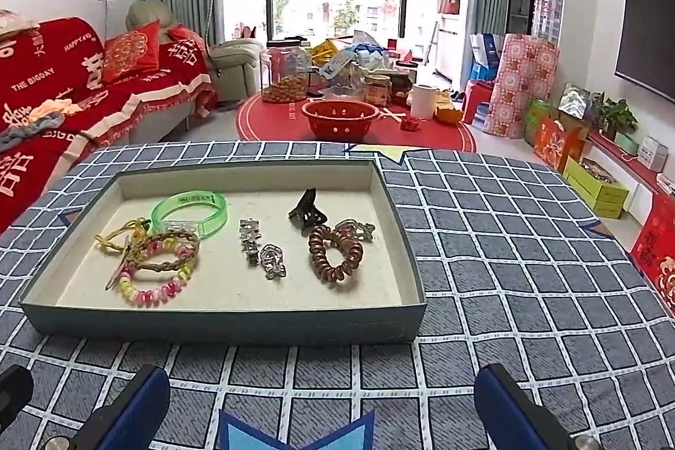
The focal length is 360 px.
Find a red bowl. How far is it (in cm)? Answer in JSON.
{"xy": [354, 124], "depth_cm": 75.1}
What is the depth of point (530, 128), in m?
2.096
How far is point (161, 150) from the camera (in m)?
0.492
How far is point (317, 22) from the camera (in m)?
3.814
